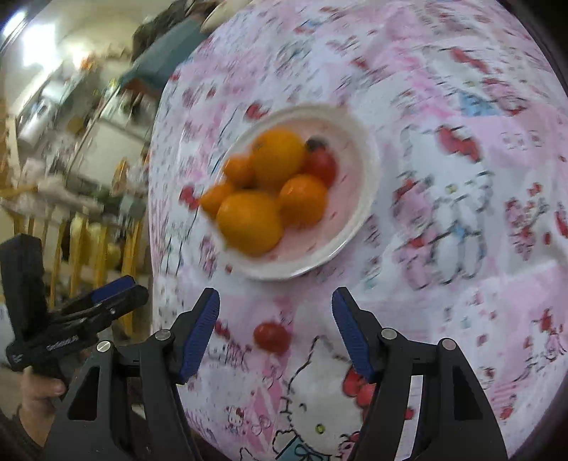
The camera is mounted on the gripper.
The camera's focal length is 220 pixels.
Using depth, how far is the spot at 130,245 from the spot at 123,278 in inches? A rough figure will do. Tell me briefly. The spot at 130,245 and the spot at 123,278 are 52 inches apart.
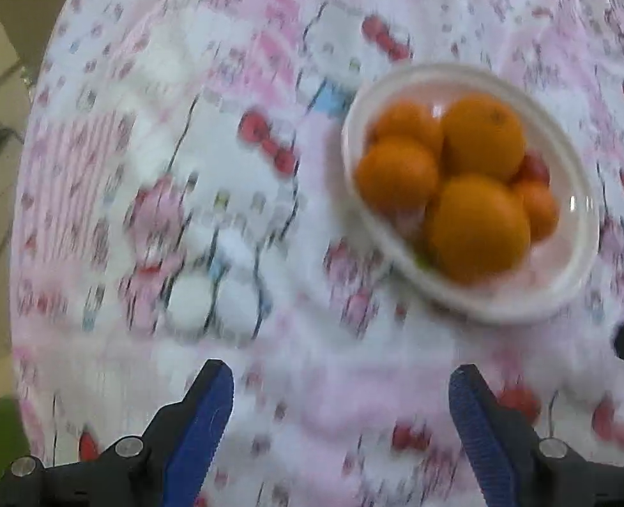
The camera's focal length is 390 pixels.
Using depth, how far is the spot at 580,201 from the spot at 586,341 in inches? A rough figure will do. Tell me briefly. The spot at 580,201 and the spot at 586,341 are 4 inches apart.
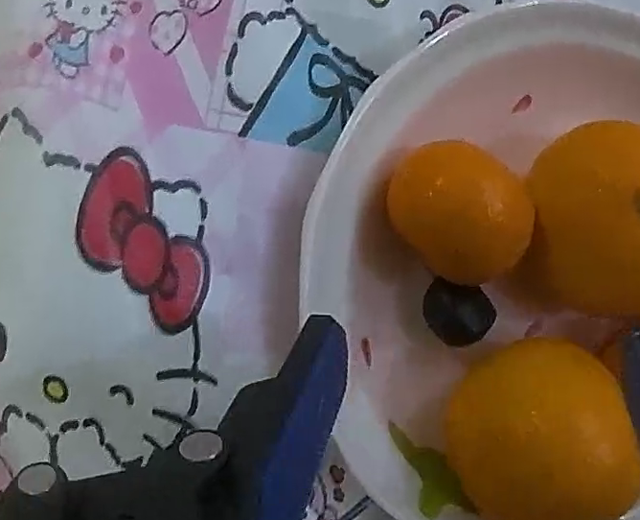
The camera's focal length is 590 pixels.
Using depth, how far is the spot at 475,61 from the spot at 473,504 in inches? A rough figure will do. Tell me briefly. The spot at 475,61 and the spot at 473,504 are 6 inches apart.
